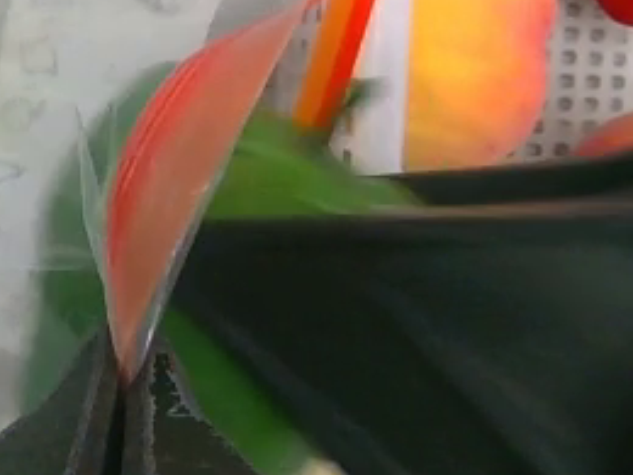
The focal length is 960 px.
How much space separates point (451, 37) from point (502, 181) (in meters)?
0.089

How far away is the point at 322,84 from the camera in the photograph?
217 mm

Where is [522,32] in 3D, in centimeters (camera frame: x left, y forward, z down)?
(-6.1, 29.9, -6.2)

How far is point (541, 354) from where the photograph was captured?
142 millimetres

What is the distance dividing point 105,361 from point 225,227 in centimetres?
3.6

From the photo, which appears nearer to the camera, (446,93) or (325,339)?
(325,339)

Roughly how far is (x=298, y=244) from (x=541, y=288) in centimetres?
3.6

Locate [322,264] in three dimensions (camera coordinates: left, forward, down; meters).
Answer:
(-0.001, 0.148, 0.004)

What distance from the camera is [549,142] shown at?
16.13 inches

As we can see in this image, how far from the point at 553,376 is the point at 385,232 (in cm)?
3.1

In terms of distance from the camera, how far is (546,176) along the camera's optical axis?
21.0 centimetres

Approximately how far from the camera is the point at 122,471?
0.092m

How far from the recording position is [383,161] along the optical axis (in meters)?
0.236

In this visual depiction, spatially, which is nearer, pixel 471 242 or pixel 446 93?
pixel 471 242

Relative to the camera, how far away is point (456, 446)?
0.147 meters

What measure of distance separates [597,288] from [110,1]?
207 millimetres

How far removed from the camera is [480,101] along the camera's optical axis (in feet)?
0.950

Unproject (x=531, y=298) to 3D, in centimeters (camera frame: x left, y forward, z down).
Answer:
(-3.0, 14.1, 0.9)

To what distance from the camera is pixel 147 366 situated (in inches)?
4.90

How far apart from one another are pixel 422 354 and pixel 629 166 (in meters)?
0.084

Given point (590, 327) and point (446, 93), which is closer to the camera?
point (590, 327)
